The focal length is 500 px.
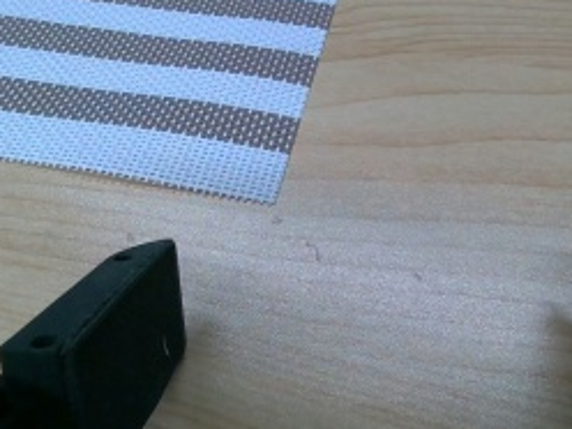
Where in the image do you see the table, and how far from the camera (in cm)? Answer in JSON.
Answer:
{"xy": [547, 130], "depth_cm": 12.1}

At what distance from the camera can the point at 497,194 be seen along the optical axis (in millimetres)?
113

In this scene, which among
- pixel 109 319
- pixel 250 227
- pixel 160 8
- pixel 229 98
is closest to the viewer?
pixel 109 319

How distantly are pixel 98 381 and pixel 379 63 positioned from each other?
108 millimetres

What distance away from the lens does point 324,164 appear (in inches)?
4.80

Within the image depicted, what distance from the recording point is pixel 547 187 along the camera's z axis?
0.113 m

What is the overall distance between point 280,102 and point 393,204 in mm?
42

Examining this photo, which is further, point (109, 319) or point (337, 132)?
point (337, 132)

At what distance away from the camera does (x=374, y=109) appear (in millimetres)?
130

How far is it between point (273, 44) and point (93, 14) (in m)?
0.056

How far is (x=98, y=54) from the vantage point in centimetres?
14.9

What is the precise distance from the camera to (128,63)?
14.6cm

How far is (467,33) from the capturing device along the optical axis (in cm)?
14.1

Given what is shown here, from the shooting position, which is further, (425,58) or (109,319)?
(425,58)

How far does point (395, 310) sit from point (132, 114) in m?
0.084

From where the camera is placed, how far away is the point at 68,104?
0.459 ft

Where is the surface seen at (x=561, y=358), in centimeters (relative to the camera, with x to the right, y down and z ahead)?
(5.5, 2.9, 9.3)

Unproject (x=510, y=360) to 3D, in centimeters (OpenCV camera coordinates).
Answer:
(4.4, 2.9, 9.4)
